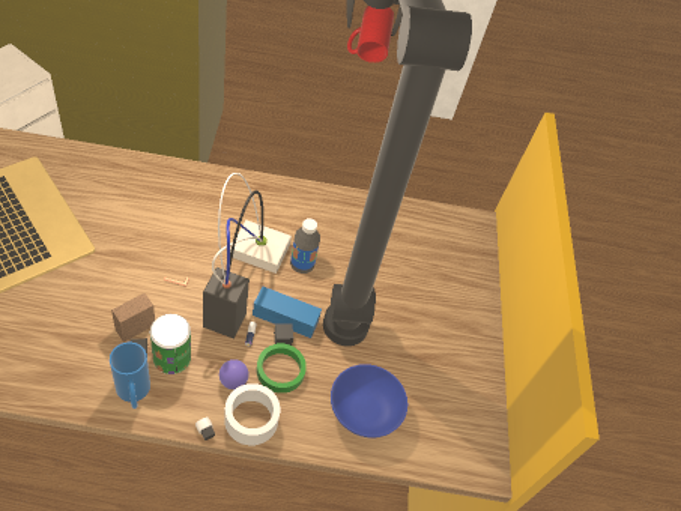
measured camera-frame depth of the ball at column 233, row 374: 1.31 metres
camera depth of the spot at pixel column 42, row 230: 1.48 metres
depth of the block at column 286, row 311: 1.42 metres
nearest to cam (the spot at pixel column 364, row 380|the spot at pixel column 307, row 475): the spot at pixel column 364, row 380
